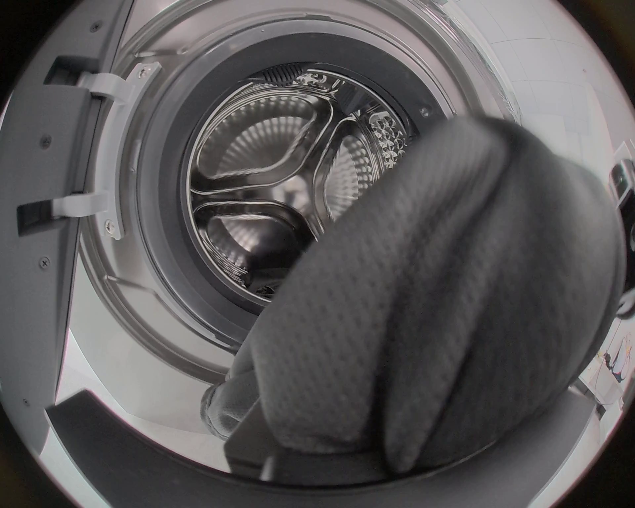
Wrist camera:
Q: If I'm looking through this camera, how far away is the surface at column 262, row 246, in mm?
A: Estimated at 417 millimetres.
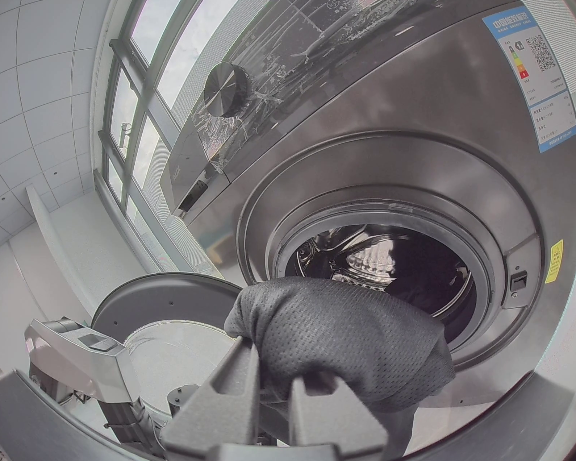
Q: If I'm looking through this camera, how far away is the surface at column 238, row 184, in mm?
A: Estimated at 233 millimetres.
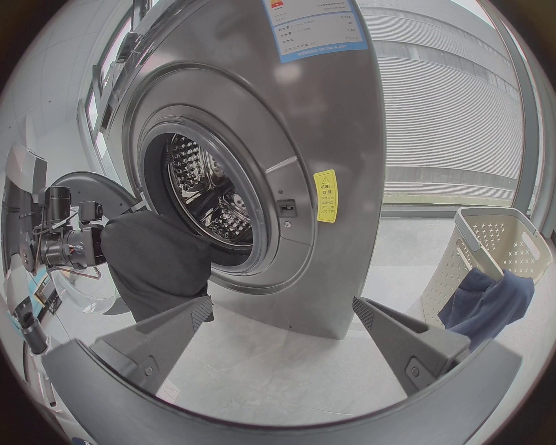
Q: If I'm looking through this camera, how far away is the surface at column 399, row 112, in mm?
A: Estimated at 526 millimetres.
